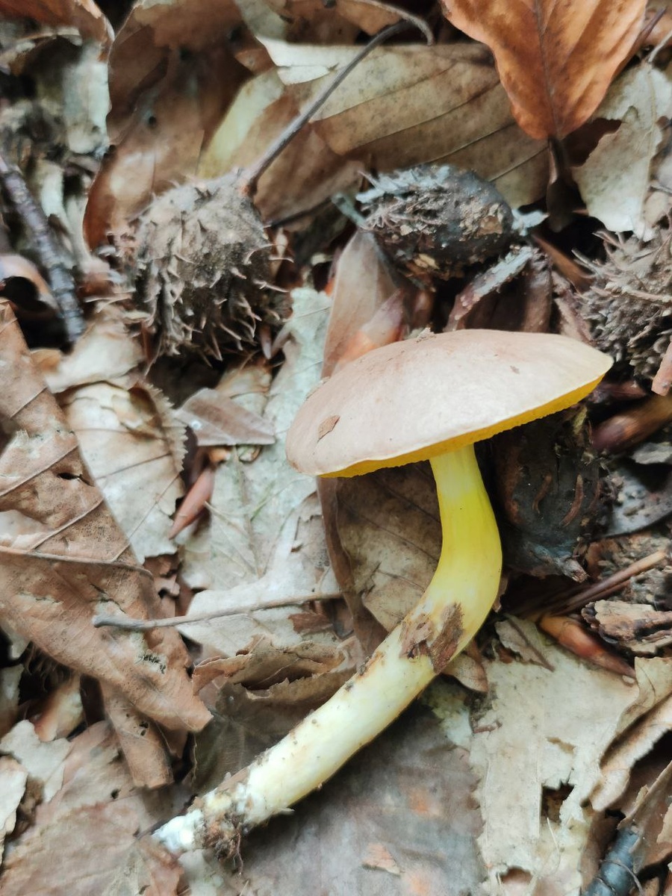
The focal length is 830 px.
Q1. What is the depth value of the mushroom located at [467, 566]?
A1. 10.6 cm

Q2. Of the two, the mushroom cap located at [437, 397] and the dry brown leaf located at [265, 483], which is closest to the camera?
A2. the mushroom cap

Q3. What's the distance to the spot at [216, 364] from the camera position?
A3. 13.6 cm

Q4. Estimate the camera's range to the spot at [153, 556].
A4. 12.3 cm

